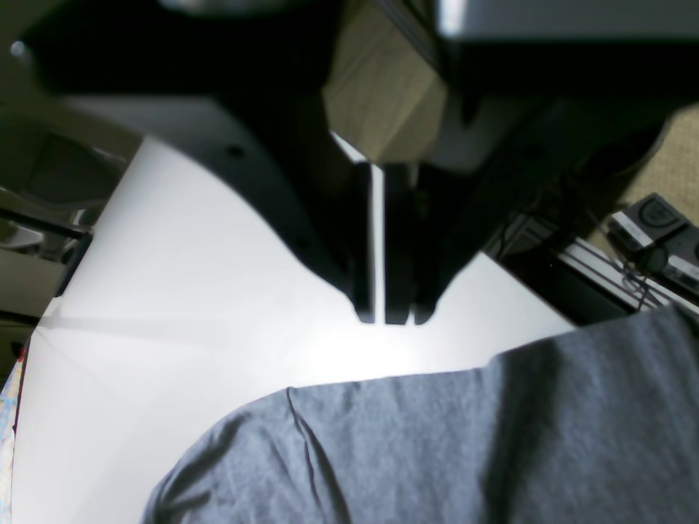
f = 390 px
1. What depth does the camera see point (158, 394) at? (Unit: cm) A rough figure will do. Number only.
41
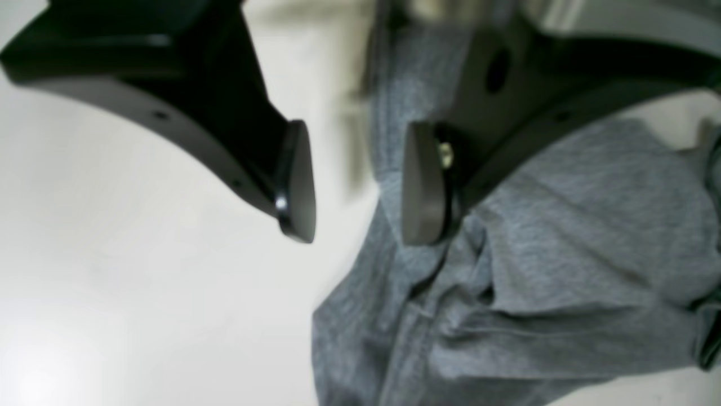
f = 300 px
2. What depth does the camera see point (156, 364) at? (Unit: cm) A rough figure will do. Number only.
13
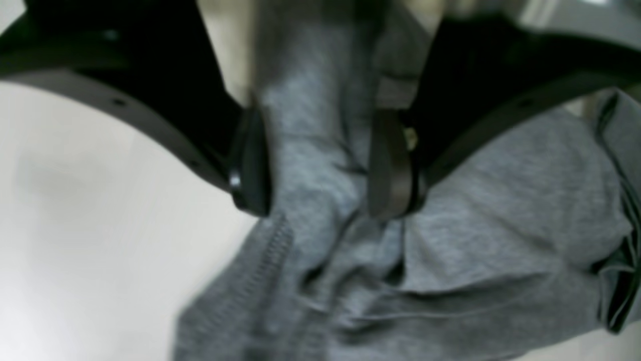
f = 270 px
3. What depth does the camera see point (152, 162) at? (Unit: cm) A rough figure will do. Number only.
11
